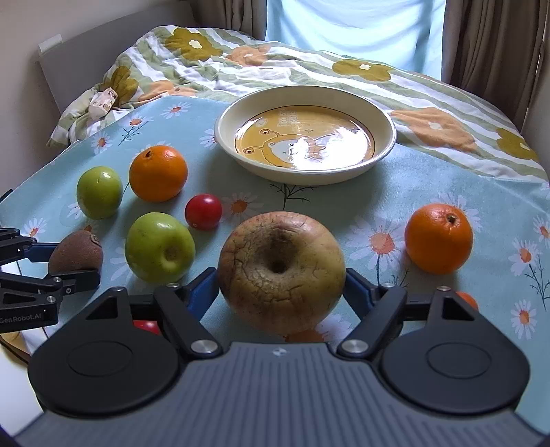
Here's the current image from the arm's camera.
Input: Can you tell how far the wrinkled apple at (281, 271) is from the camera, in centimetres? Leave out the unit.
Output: 11.7
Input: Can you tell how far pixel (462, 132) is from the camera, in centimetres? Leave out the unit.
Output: 62.6
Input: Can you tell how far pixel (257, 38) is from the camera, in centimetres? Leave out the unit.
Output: 145.1
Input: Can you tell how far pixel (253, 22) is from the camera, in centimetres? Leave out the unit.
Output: 134.8
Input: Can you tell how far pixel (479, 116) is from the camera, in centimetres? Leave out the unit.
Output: 73.3
